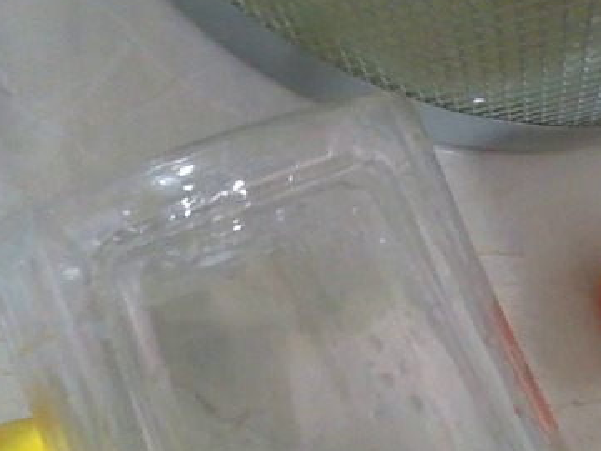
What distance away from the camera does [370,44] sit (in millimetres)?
111

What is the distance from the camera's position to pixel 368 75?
4.80 inches

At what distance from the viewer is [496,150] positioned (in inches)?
5.66

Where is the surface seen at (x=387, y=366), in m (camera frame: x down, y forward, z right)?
(0.028, 0.128, 0.017)

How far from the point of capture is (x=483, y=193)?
0.467ft

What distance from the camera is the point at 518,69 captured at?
0.107 meters

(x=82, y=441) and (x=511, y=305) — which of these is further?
(x=511, y=305)

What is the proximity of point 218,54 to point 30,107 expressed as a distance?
0.038m

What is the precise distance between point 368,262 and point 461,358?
0.027 meters

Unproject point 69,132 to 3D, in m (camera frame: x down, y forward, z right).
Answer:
(-0.018, 0.128, -0.044)

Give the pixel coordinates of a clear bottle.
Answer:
(303, 371)

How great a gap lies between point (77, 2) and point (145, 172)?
0.128 feet

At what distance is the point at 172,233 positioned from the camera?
12.6cm

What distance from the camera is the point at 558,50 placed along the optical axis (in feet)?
0.325

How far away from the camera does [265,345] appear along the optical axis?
4.94 inches
